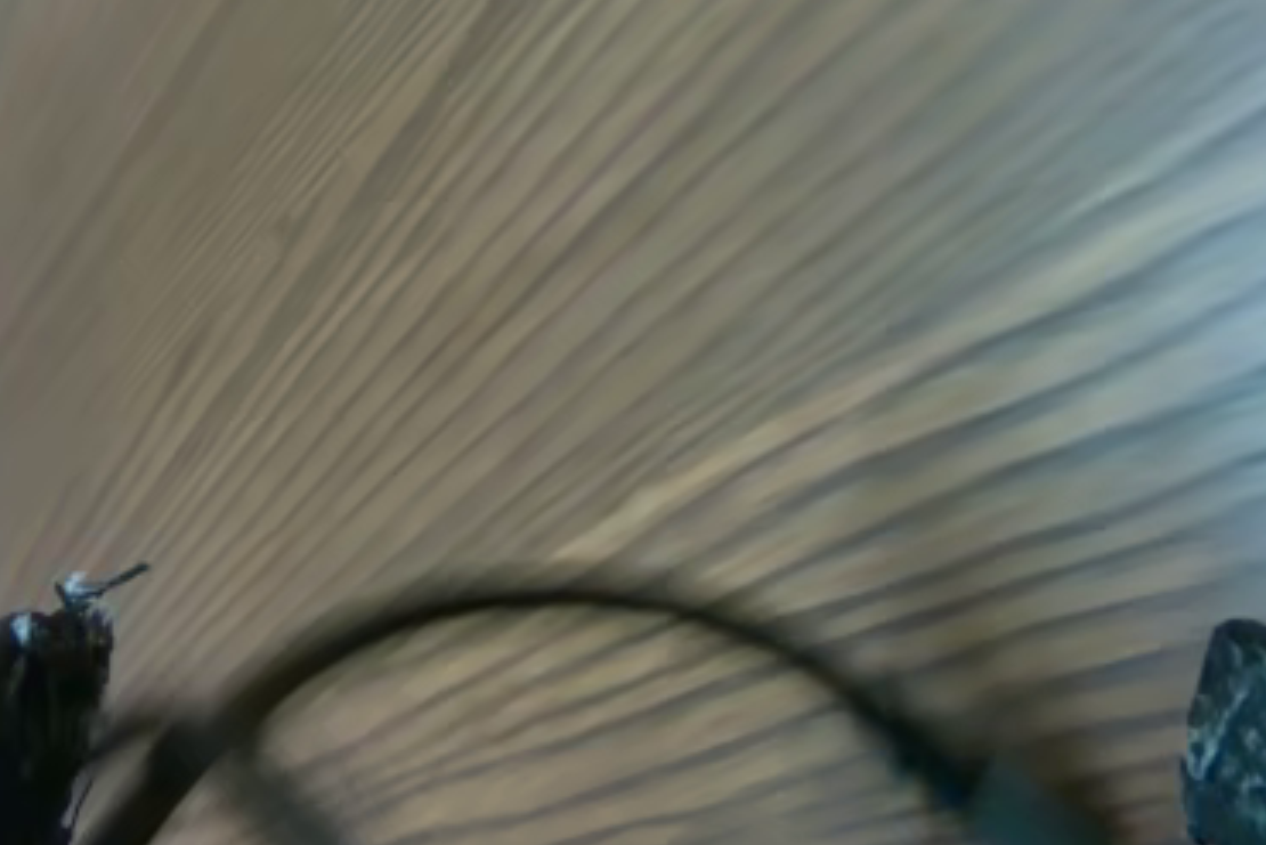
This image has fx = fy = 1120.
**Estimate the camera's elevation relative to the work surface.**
It's 14.9 cm up.

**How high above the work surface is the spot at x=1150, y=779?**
It's 0.0 cm up.

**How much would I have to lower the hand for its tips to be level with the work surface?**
The drop is 7.6 cm.

